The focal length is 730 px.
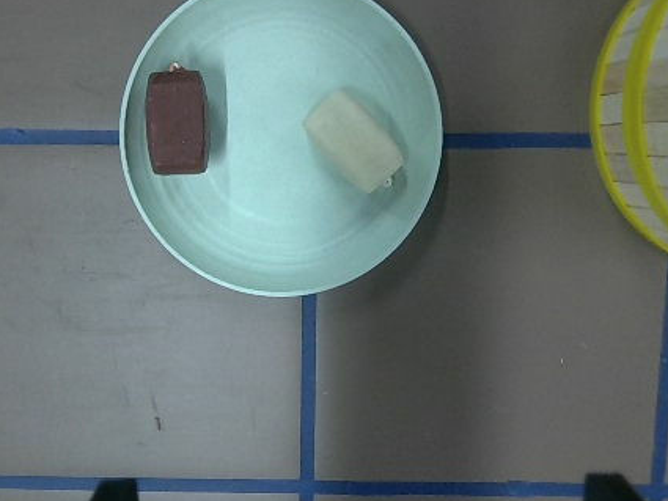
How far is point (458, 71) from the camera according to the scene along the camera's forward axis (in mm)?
466

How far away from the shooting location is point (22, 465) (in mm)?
500

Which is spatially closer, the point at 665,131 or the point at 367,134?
the point at 665,131

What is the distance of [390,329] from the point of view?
490mm

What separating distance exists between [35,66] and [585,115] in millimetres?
356

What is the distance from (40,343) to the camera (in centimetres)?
48.7

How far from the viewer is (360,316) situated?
1.604ft

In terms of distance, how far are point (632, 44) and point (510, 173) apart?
107 millimetres

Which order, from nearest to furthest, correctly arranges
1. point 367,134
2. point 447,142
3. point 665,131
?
point 665,131 → point 367,134 → point 447,142

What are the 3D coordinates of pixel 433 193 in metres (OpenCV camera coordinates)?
(0.065, -0.037, 0.478)

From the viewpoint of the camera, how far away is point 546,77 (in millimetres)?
467

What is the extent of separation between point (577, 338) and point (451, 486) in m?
0.13

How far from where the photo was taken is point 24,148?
46.7 centimetres

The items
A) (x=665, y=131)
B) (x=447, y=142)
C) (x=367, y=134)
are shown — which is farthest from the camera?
(x=447, y=142)

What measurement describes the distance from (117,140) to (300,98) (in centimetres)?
12.3

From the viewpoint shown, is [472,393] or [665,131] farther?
[472,393]

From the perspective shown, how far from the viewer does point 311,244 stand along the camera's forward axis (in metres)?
0.48

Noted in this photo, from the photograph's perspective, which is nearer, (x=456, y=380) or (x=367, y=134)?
(x=367, y=134)

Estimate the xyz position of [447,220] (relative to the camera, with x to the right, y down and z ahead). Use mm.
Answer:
(74, -20, 480)

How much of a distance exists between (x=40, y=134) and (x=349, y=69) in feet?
0.68

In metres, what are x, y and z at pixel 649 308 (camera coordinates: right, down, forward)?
(0.209, 0.038, 0.491)

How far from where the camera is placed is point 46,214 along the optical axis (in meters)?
0.47
